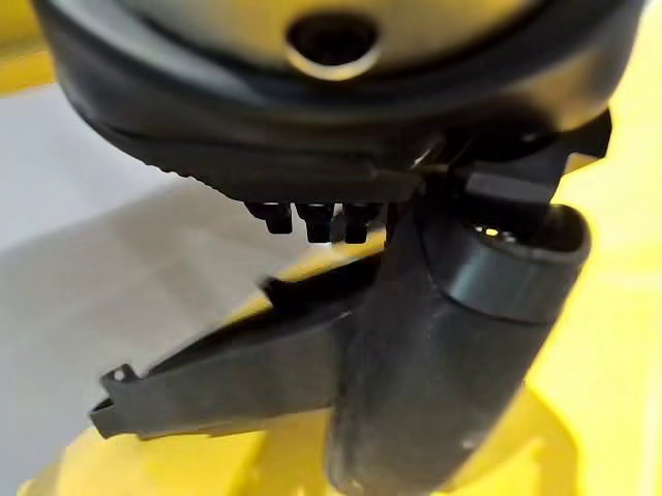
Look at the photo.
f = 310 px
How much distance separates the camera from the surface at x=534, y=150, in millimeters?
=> 53
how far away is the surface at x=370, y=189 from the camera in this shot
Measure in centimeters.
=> 6.7
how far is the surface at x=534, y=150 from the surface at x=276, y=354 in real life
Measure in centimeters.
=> 6.9
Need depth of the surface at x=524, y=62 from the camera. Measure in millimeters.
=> 42
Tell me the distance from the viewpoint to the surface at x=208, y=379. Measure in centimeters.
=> 8.7
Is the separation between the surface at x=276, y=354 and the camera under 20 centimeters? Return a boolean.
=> true
